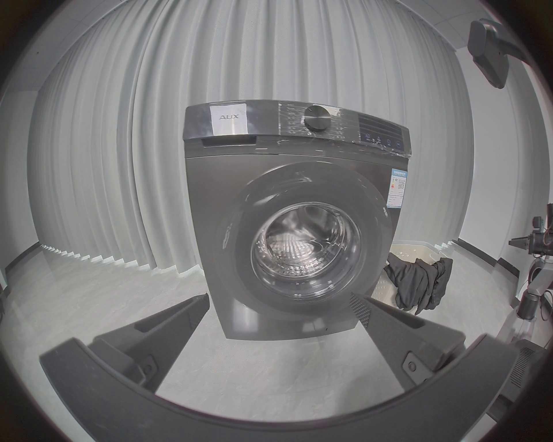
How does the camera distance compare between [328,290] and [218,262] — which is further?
[328,290]

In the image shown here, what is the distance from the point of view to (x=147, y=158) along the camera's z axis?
2.329 feet

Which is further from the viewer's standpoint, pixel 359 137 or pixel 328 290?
pixel 328 290

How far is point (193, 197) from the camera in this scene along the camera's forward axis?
1.087 feet

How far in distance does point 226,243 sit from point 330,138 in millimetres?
335

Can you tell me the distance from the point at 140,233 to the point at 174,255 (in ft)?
0.941

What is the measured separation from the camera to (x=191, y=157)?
0.976ft

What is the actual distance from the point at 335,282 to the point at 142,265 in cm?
134.5

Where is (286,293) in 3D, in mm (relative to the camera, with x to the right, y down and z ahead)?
(33, 228, 440)

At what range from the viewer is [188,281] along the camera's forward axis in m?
0.887

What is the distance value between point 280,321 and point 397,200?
0.565 m

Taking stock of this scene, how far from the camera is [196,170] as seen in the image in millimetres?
309

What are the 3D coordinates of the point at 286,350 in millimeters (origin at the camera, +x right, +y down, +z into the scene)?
(43, 551, 512)

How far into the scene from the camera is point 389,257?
569mm

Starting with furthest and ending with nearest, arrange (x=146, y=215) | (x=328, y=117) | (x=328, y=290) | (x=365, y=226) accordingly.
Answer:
(x=146, y=215)
(x=328, y=290)
(x=365, y=226)
(x=328, y=117)

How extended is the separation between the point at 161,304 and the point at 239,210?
85.6cm

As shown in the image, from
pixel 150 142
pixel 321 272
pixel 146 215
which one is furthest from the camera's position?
pixel 146 215

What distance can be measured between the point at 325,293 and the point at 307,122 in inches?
18.44

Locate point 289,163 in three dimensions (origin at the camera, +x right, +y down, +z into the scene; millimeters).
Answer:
(27, -113, 285)

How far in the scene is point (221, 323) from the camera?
492 mm

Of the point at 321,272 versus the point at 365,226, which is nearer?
the point at 365,226

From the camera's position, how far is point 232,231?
33.2cm

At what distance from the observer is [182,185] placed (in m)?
0.812
